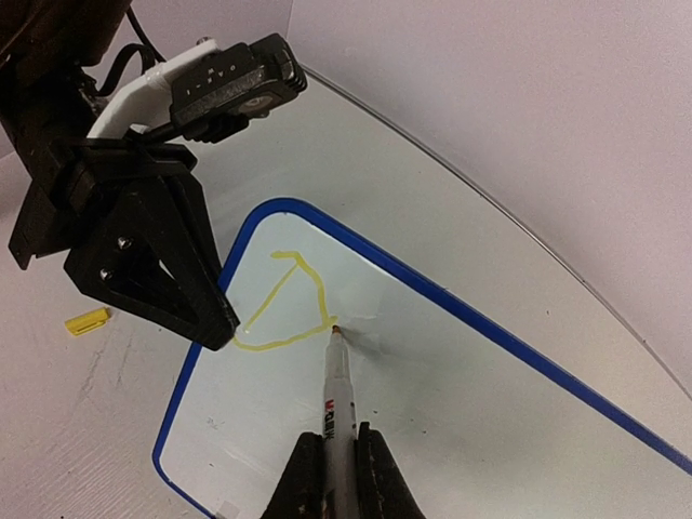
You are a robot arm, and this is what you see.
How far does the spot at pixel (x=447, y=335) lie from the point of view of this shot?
0.134 m.
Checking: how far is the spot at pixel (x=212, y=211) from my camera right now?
0.384 m.
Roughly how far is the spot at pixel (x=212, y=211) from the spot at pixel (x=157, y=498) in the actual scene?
0.285 m.
